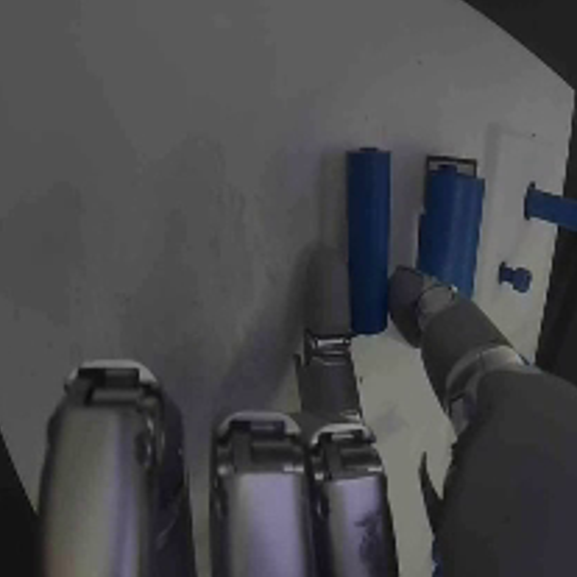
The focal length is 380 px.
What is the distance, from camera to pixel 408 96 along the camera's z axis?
15.8 cm

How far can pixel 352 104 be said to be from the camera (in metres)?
0.14

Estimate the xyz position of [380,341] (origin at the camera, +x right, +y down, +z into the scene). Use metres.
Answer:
(0.045, 0.020, 0.178)

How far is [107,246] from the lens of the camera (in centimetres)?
10.6

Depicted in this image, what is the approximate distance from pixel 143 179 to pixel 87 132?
1.9cm

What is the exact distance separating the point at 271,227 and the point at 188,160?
1.38 inches

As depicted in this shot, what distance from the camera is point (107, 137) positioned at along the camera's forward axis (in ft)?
0.33

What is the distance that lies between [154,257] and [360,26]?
0.337ft

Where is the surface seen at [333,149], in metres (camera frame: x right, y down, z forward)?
(0.016, -0.043, 0.142)

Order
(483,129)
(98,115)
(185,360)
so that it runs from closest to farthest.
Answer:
(98,115) → (185,360) → (483,129)

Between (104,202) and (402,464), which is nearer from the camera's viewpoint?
(104,202)

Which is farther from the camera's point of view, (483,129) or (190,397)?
(483,129)

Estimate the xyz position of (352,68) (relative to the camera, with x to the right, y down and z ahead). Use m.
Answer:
(0.021, -0.070, 0.140)

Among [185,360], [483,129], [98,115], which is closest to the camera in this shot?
[98,115]

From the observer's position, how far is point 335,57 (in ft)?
0.45

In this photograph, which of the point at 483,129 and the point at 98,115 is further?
the point at 483,129

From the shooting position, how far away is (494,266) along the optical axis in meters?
0.22

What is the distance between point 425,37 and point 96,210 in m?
0.15

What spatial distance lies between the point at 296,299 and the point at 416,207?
0.197 feet

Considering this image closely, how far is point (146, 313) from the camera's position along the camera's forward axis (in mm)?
115

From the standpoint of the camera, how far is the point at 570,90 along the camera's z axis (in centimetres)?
25.8

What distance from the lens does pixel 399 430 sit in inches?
7.71

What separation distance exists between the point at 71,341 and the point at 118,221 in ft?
0.10
